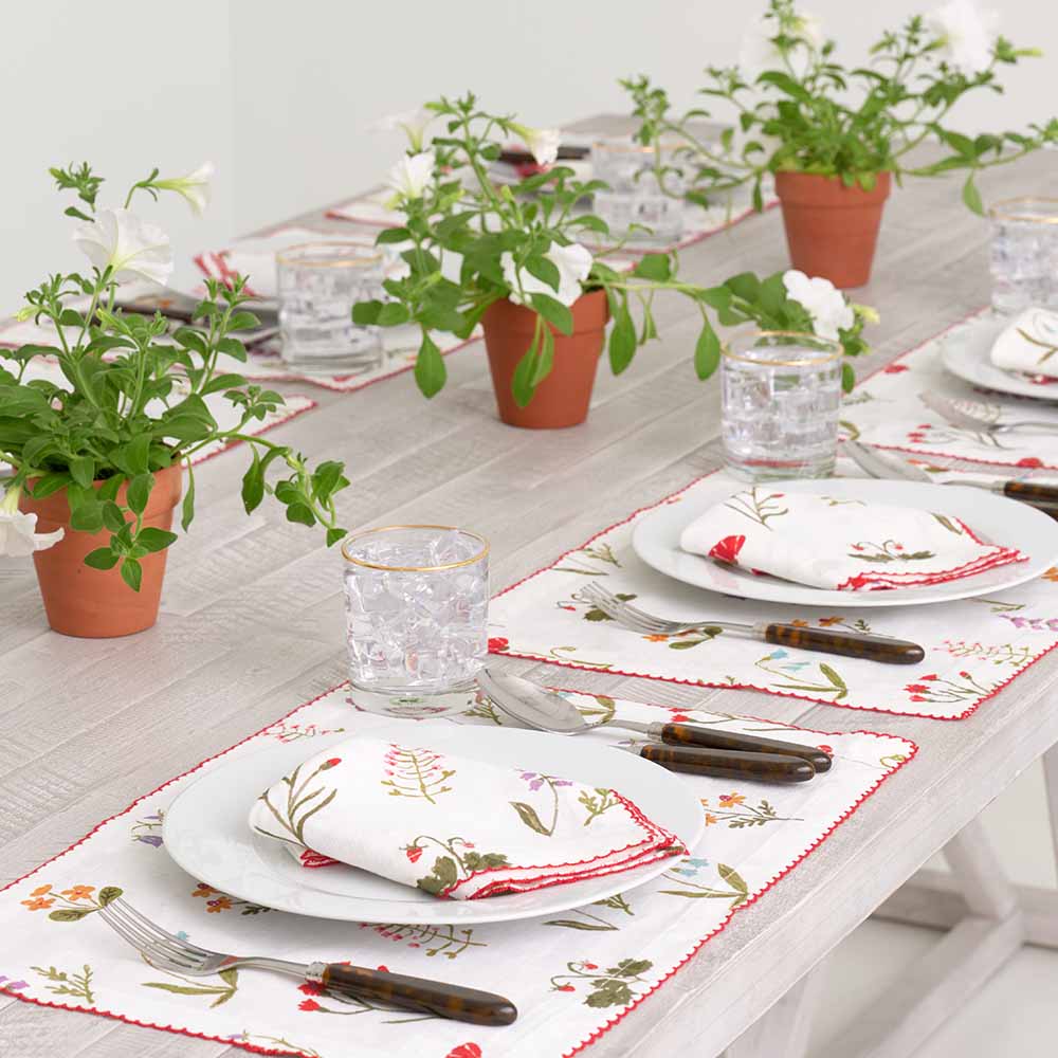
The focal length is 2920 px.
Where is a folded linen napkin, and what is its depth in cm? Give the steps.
Location: (453, 820)
Opposite edges: (256, 801), (681, 845)
Size in the image = sqrt((681 - 256)^2 + (845 - 801)^2) = 427 px
Physical size: about 20.1 cm
Depth = focal length * physical size / size in the image = 2920 * 20.1 / 427 = 137.5 cm
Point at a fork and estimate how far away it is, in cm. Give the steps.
Location: (311, 973)
Opposite edges: (98, 913), (517, 1015)
Size in the image = sqrt((517 - 98)^2 + (1015 - 913)^2) = 431 px
Physical size: about 19.1 cm
Depth = focal length * physical size / size in the image = 2920 * 19.1 / 431 = 129.4 cm
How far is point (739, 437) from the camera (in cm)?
202.6
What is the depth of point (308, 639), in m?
1.737
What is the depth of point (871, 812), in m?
1.478
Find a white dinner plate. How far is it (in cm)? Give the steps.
Location: (382, 899)
Opposite edges: (166, 849), (699, 802)
Size in the image = sqrt((699 - 166)^2 + (849 - 802)^2) = 535 px
Physical size: about 25.7 cm
Depth = focal length * physical size / size in the image = 2920 * 25.7 / 535 = 140.3 cm
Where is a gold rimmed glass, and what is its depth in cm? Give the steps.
Location: (416, 618)
Opposite edges: (412, 715), (420, 525)
Size in the image = sqrt((420 - 412)^2 + (715 - 525)^2) = 190 px
Physical size: about 10.5 cm
Depth = focal length * physical size / size in the image = 2920 * 10.5 / 190 = 161.4 cm
